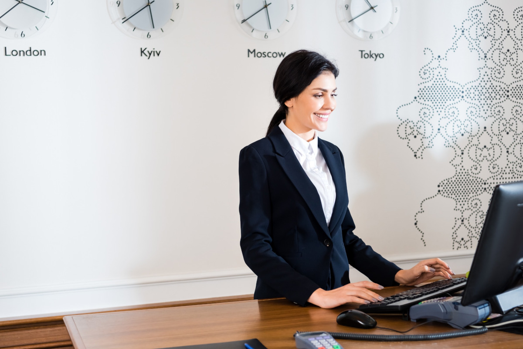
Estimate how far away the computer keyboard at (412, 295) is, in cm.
143.9
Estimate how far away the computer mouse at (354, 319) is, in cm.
128.4
